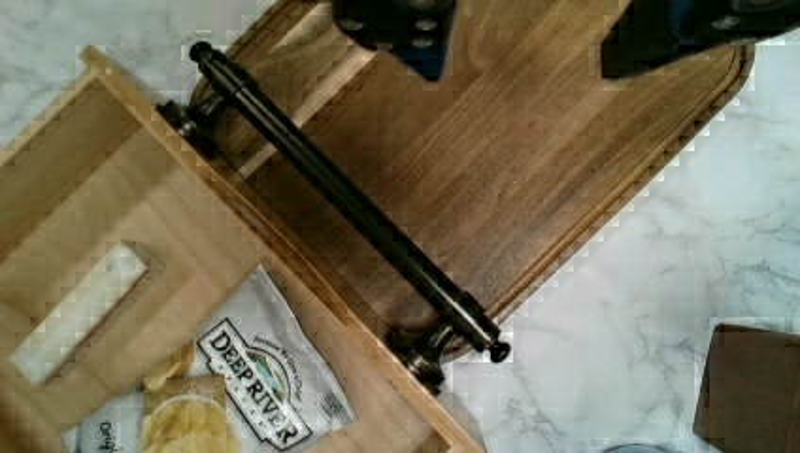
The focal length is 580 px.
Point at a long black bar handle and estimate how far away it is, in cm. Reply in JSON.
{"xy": [350, 202], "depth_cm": 39.0}
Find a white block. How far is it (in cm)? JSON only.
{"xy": [80, 312], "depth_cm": 41.4}
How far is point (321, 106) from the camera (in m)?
0.47
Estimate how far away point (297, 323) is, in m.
0.42
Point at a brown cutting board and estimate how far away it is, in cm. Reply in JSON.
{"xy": [527, 170], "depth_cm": 45.6}
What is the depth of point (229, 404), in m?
0.40
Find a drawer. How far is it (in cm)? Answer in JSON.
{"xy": [85, 189], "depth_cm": 45.7}
